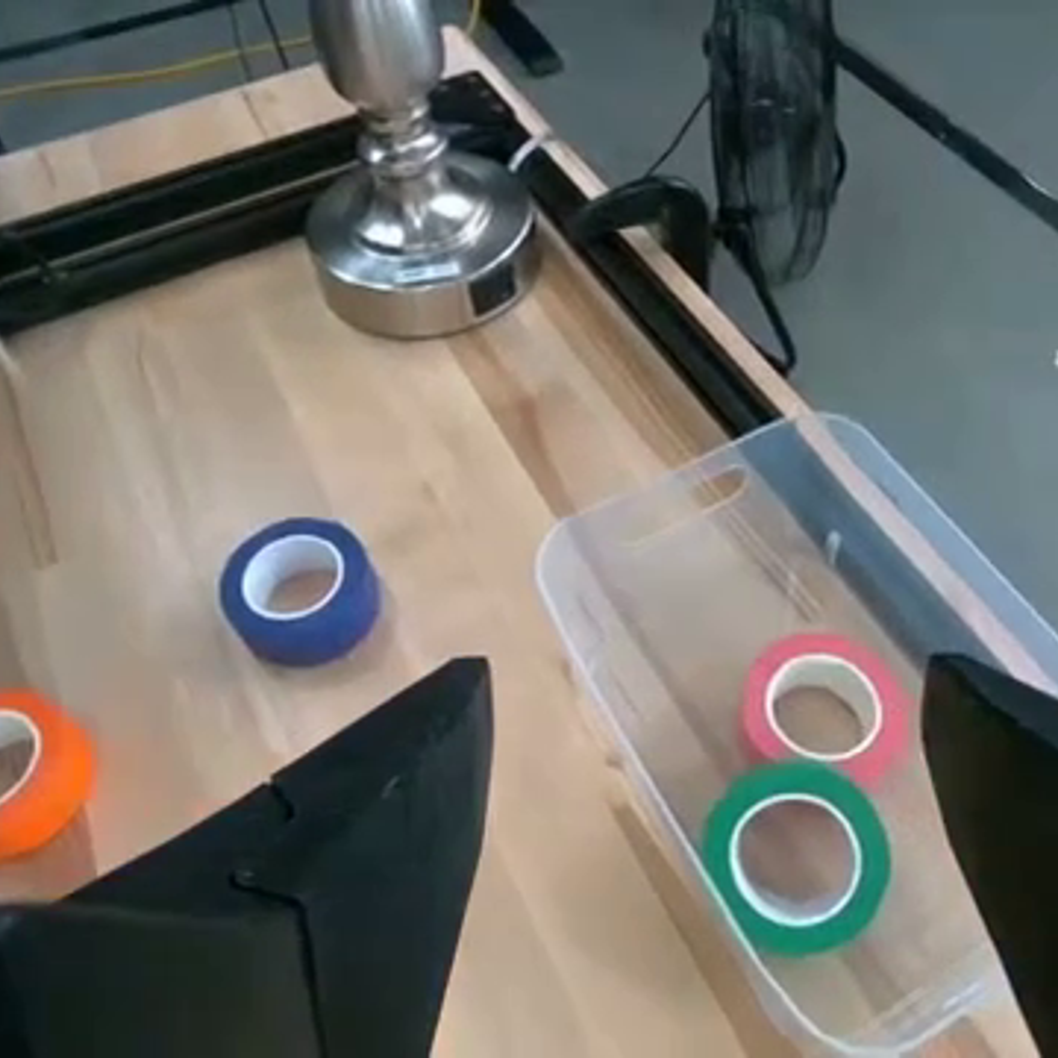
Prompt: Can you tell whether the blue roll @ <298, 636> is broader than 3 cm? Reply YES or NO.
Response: YES

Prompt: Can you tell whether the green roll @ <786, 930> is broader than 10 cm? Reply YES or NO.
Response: NO

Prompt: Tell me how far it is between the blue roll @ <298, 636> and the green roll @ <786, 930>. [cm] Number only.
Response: 22.0

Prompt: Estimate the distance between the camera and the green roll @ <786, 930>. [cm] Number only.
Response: 30.5

